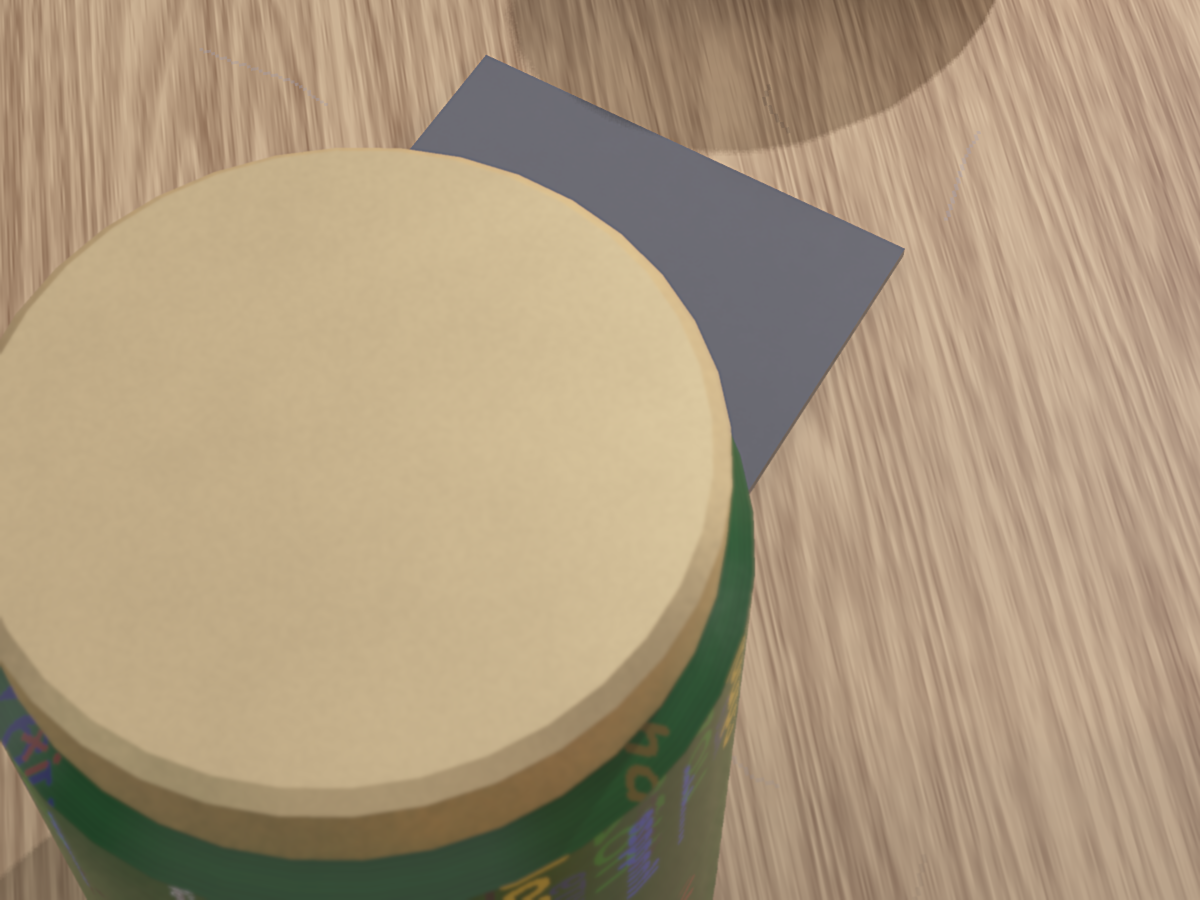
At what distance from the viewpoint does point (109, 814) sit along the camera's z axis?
22.9 centimetres

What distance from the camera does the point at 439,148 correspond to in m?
0.401

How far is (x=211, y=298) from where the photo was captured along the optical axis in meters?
0.240

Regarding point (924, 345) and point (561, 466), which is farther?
point (924, 345)

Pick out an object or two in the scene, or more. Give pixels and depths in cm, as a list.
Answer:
- jar (370,546): 22.5 cm

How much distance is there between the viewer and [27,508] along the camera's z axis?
0.227 m

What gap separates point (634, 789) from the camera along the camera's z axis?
0.762 ft

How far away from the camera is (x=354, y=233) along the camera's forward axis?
0.245 m

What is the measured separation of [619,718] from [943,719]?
13.6cm

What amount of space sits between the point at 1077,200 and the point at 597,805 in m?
0.203

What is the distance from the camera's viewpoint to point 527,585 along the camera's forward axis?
0.223 meters

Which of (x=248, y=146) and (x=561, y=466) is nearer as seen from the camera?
(x=561, y=466)

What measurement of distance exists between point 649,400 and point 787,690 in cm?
12.5

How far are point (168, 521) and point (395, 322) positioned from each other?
3.2 centimetres

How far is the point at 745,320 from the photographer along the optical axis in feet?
1.254

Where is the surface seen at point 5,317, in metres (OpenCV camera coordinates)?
(-0.100, -0.022, 0.385)

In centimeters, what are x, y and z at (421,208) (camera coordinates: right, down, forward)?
(-1.9, -2.6, 24.7)

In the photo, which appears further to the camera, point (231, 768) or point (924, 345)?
point (924, 345)
